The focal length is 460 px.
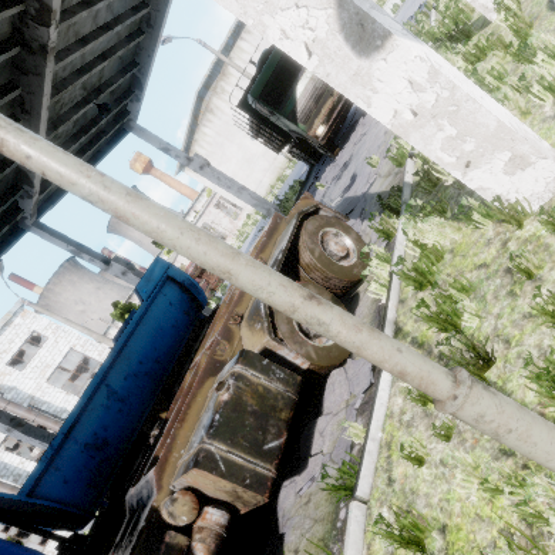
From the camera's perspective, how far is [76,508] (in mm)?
8179

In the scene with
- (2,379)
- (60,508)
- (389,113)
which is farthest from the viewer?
(2,379)

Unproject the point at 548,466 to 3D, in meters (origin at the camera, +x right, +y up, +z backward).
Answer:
(1.05, -0.73, -1.63)

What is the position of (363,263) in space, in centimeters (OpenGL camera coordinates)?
(140, 20, -714)

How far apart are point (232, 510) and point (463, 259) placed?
3647 mm

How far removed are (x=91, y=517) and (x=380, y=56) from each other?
29.2 ft

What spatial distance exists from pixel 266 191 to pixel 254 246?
113ft

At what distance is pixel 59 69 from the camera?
46.2ft

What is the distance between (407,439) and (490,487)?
138 centimetres

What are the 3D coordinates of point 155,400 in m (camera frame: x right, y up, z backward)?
(-2.62, -2.74, -10.25)

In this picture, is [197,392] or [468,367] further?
[197,392]

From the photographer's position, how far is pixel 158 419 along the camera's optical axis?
396 inches

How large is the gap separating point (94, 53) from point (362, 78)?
14.6 metres

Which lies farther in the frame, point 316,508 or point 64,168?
point 316,508

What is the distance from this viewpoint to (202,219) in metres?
54.4

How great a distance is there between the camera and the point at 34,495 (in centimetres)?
791

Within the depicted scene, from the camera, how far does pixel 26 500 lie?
25.4 feet

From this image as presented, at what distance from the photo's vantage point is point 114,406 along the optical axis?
9314 millimetres

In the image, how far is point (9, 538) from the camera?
7660cm

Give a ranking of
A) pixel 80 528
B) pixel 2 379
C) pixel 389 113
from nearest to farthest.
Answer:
pixel 389 113 < pixel 80 528 < pixel 2 379

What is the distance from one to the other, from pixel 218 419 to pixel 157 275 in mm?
7210

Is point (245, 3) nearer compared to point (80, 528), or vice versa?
point (245, 3)

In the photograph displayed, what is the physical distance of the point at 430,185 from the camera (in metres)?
6.39
